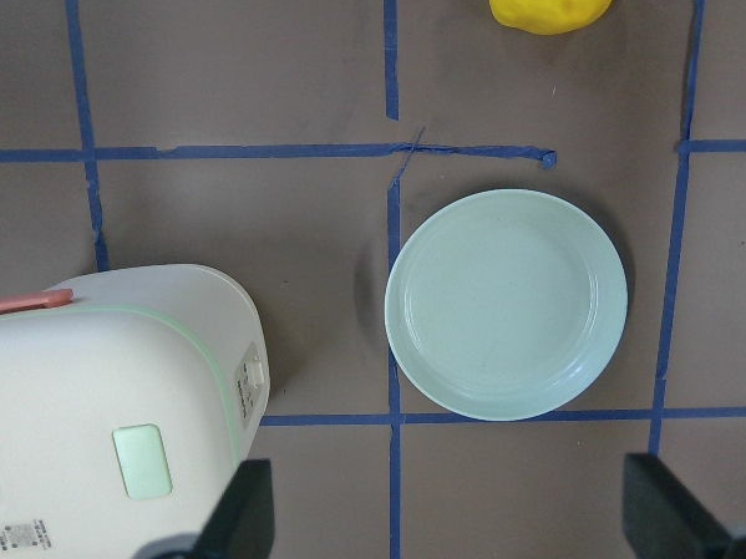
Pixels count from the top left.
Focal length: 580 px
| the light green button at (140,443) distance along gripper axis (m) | 0.157 |
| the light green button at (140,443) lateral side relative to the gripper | left |
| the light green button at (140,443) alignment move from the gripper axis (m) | left by 0.158, down by 0.058 |
